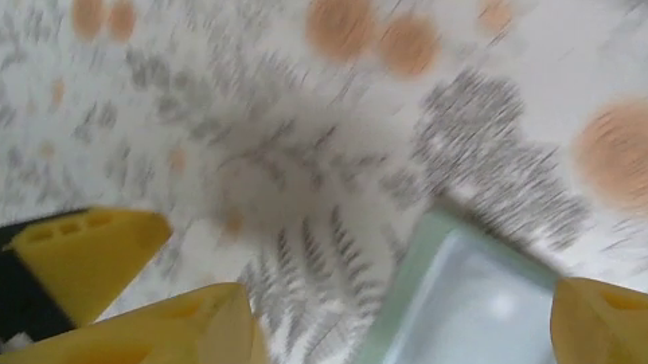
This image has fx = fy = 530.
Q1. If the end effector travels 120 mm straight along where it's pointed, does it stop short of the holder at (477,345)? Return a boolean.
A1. False

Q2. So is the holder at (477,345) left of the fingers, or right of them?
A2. right

